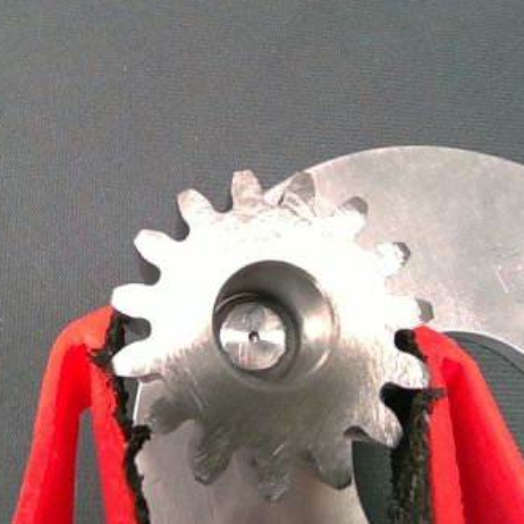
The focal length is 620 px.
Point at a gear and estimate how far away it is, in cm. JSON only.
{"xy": [271, 312], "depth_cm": 9.5}
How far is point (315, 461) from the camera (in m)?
0.075
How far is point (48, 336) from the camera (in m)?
0.125
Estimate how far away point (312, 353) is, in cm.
8.2
